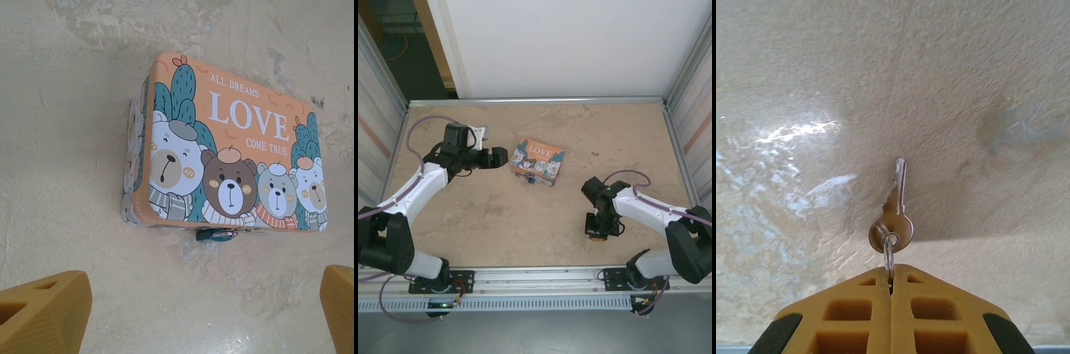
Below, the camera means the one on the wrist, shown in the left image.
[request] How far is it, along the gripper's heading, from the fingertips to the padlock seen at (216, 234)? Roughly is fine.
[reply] Approx. 0.14 metres.
